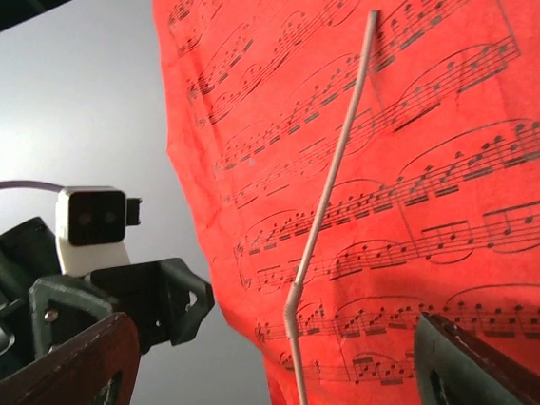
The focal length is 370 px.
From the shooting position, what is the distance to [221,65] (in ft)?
0.665

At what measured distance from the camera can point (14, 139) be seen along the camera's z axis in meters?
0.596

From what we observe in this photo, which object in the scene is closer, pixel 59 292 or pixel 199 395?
pixel 59 292

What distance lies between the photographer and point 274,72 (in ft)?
0.565

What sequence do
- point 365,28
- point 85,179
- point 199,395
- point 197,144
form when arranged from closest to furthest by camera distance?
1. point 365,28
2. point 197,144
3. point 85,179
4. point 199,395

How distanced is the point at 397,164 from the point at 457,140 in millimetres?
22

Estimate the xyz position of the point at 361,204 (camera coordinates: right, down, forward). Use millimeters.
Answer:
(36, 1, 146)

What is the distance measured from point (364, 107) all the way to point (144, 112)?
1.911 feet

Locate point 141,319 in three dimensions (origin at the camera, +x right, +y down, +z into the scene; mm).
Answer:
(-96, 88, 277)

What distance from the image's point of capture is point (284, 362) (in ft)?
0.638

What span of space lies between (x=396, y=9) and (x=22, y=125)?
2.143 ft

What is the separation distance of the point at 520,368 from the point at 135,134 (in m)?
0.664

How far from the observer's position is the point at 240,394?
0.762 m

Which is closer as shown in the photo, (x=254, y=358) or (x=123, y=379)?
(x=123, y=379)

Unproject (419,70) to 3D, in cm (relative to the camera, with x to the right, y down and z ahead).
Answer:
(4.8, -4.2, 11.8)

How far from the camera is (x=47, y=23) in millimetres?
591

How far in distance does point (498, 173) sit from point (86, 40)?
0.676m

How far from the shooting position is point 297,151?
17.1 centimetres

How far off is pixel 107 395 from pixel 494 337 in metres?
0.110

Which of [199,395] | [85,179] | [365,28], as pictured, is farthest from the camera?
[199,395]

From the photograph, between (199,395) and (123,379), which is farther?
(199,395)

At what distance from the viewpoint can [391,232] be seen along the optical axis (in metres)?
0.136

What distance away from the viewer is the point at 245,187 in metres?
0.202
